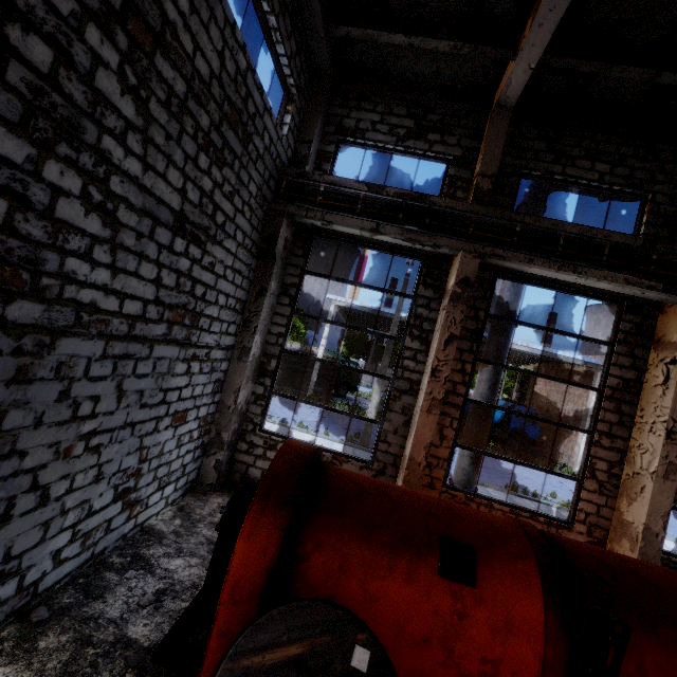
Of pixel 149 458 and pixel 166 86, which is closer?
pixel 166 86

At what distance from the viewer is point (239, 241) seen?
664 cm

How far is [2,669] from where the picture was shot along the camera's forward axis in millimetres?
3268

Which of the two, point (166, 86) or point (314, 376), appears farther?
point (314, 376)

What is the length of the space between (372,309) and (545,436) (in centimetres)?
1981

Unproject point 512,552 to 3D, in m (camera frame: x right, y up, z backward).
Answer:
(2.01, -2.47, -3.90)

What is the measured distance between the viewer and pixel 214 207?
5.52 metres

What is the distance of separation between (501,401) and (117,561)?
29.1 meters

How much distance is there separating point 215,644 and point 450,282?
23.1 ft

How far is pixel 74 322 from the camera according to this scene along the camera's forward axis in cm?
357

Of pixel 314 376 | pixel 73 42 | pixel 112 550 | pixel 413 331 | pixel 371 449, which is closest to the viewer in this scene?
pixel 73 42

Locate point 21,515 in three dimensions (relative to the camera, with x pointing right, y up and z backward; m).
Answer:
(-3.31, -1.85, -3.54)

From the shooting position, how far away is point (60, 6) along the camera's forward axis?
273 cm

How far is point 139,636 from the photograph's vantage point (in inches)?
155

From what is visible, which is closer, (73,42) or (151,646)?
(73,42)

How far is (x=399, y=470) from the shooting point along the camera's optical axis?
7855mm

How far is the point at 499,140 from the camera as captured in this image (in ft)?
25.0

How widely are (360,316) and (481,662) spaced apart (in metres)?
31.3

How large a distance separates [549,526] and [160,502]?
808cm

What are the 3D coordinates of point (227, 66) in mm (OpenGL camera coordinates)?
(-1616, 3983, -4949)

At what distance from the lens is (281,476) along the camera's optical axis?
406cm

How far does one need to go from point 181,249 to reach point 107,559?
15.3 ft

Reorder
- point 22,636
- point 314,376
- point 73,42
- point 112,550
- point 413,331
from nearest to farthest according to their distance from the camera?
1. point 73,42
2. point 22,636
3. point 112,550
4. point 413,331
5. point 314,376
